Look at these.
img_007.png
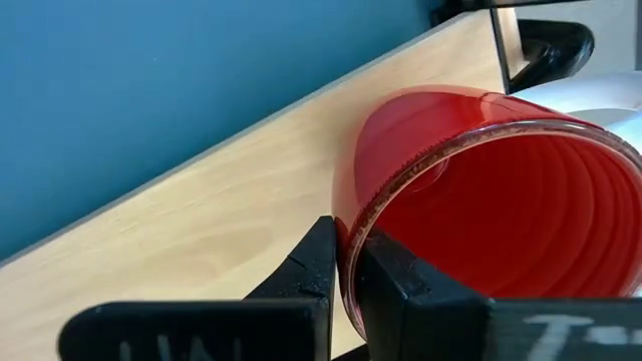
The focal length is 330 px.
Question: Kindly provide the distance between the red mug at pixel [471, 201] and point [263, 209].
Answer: Somewhere around 11.6 cm.

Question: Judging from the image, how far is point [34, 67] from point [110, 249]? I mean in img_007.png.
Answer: They're about 11.3 cm apart.

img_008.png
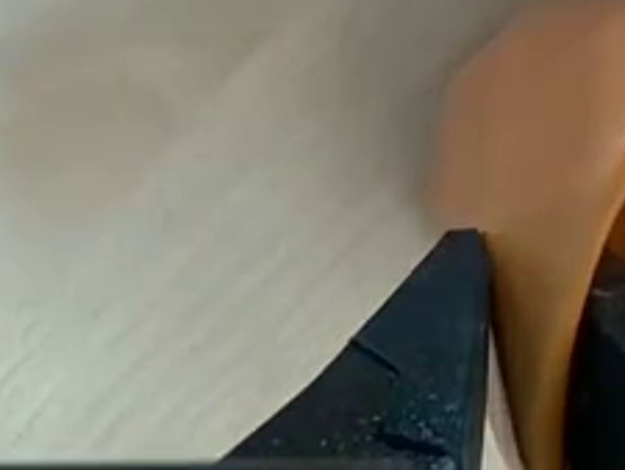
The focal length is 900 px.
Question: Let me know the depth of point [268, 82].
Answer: The depth is 17.6 cm.

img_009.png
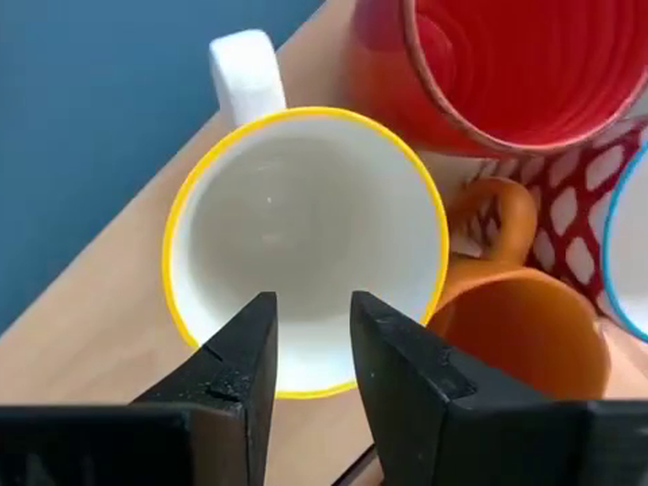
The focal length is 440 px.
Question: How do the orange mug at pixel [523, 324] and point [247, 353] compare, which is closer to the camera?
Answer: Point [247, 353] is closer to the camera.

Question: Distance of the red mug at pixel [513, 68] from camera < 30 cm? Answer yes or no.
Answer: Yes.

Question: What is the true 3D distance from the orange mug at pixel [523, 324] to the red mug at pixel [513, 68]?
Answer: Looks like 10.9 cm.

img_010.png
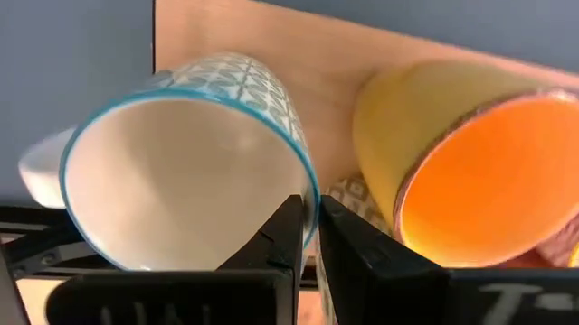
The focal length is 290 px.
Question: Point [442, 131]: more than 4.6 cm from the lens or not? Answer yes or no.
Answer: Yes.

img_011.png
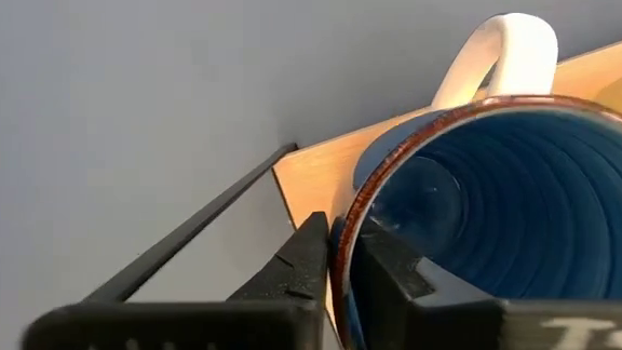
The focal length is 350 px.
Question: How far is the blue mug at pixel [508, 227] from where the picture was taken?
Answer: 12.9 cm from the camera.

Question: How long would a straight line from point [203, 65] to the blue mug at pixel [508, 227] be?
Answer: It's about 19.2 cm.

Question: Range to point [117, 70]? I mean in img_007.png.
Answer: It's 19.4 cm away.

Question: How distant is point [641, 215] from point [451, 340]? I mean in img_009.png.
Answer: About 9.4 cm.

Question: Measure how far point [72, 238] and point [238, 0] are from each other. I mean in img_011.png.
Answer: roughly 20.8 cm

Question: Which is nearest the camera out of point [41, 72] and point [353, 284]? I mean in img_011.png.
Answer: Pretty sure it's point [353, 284].

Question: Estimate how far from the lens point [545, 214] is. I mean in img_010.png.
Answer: Around 13.5 cm.

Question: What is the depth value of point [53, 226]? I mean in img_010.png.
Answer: Around 26.0 cm.

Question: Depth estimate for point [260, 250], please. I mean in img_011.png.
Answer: I'd say 25.0 cm.

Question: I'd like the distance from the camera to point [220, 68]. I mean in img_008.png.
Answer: It's roughly 17.5 cm from the lens.

